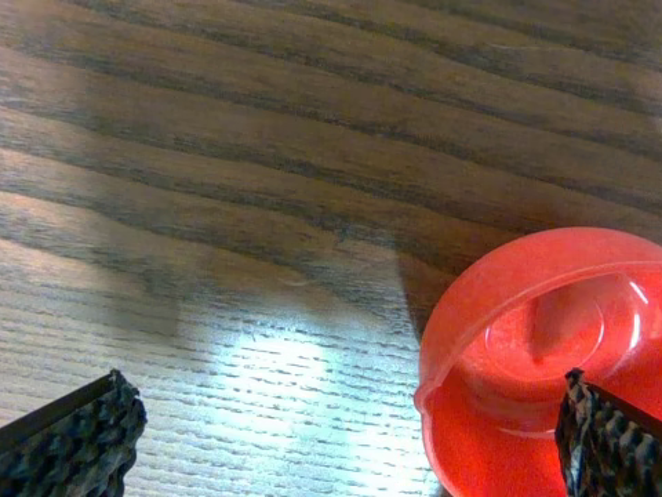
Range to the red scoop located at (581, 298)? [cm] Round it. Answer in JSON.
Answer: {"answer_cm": 10}
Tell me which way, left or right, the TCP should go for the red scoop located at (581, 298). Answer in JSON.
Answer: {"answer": "right"}
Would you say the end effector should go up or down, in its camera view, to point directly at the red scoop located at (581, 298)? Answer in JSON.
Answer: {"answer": "up"}
